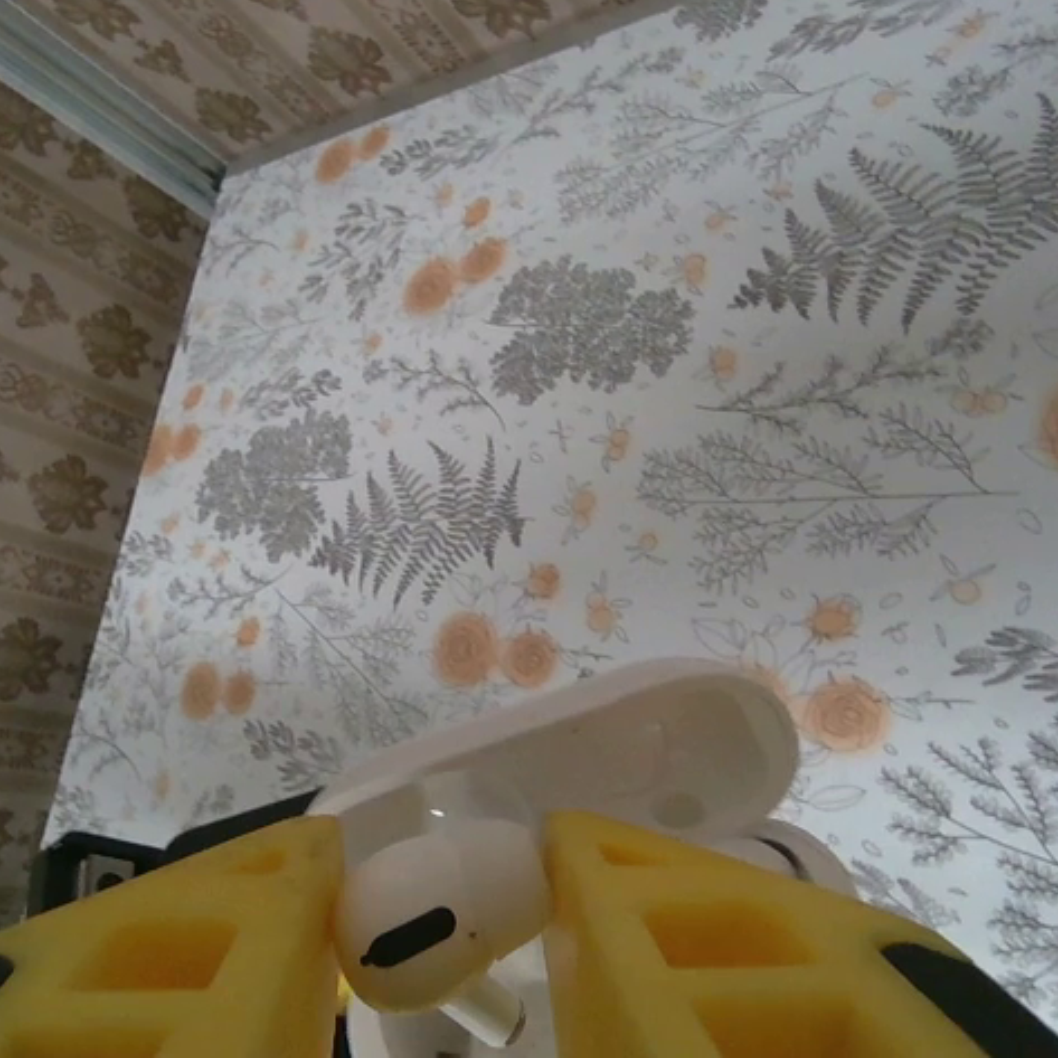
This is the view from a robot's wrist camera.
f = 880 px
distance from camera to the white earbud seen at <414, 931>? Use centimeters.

Roughly 8.3 cm.

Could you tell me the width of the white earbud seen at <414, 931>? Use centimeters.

1.9 cm, roughly.

